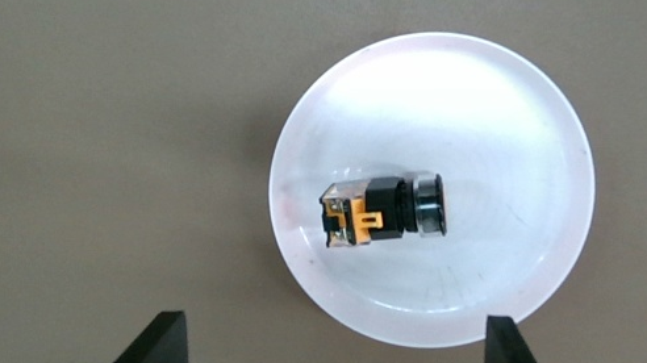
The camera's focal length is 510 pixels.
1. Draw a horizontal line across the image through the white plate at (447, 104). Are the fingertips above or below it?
below
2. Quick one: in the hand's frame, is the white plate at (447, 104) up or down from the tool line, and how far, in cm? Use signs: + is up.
7
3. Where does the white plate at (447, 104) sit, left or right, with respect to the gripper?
right
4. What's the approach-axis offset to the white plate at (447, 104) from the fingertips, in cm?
14
